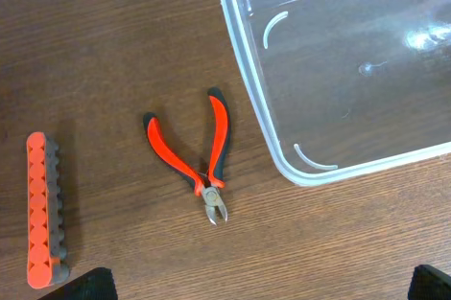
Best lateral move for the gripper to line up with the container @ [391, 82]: right.
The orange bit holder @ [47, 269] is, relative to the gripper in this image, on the left.
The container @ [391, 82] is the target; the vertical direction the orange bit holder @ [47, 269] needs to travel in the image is up.
